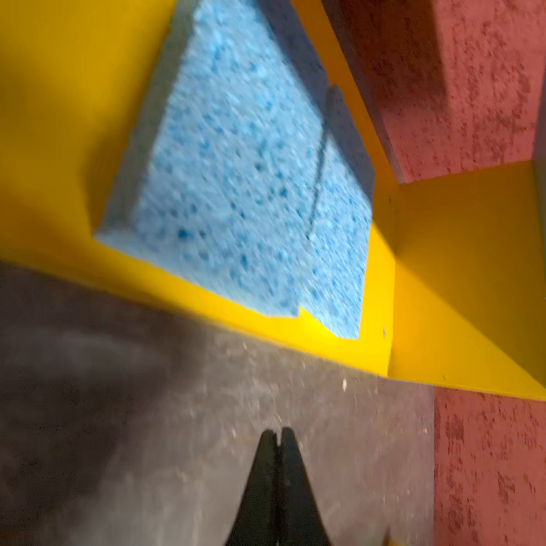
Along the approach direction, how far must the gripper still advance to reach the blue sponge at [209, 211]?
2.4 cm in the pointing direction.
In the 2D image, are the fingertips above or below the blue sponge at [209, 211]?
The fingertips appear below the blue sponge at [209, 211] in the 2D image.
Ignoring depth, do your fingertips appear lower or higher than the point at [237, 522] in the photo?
In the photo, the fingertips appear higher than the point at [237, 522].
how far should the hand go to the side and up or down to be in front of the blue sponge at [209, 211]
Roughly 2.0 cm to the left and 6.2 cm up.
